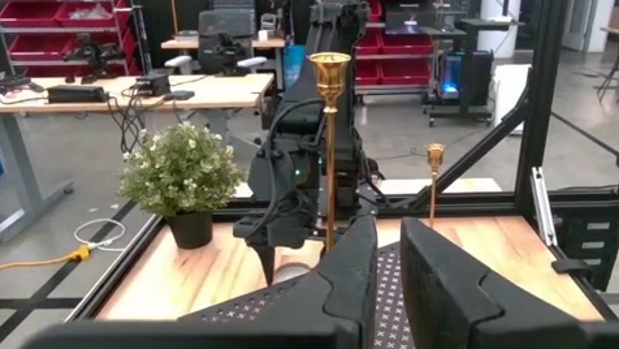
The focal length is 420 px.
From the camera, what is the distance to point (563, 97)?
15.233 ft

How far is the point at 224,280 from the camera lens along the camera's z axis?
684 mm

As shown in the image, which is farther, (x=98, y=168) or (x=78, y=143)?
(x=78, y=143)

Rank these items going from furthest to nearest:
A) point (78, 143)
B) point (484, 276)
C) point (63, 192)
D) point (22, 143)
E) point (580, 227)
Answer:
point (78, 143)
point (63, 192)
point (22, 143)
point (580, 227)
point (484, 276)

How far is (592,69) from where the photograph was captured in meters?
4.755

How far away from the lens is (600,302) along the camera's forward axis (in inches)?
22.77

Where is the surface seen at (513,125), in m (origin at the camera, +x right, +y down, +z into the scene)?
(0.391, -0.094, 0.771)

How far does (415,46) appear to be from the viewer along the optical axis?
4.487 meters

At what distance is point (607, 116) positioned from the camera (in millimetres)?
3965

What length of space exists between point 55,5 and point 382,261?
190.91 inches

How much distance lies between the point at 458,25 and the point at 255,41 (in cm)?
219.0

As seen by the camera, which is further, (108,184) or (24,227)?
(108,184)

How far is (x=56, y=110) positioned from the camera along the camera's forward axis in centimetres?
217.9

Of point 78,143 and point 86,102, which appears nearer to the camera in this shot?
point 86,102

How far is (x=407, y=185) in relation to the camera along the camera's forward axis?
37.19 inches

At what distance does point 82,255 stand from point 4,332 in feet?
1.733

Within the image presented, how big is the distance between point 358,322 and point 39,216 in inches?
128.99

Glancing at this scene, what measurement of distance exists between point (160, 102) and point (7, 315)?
117.4 cm

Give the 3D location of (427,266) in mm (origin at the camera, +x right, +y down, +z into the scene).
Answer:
(23, 18, 80)

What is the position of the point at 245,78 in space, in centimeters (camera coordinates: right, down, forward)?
(-40.7, -61.8, 276.2)

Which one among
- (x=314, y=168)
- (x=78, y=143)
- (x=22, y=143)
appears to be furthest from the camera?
(x=78, y=143)

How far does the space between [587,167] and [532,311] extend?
3.592m

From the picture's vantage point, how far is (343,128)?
0.734 metres
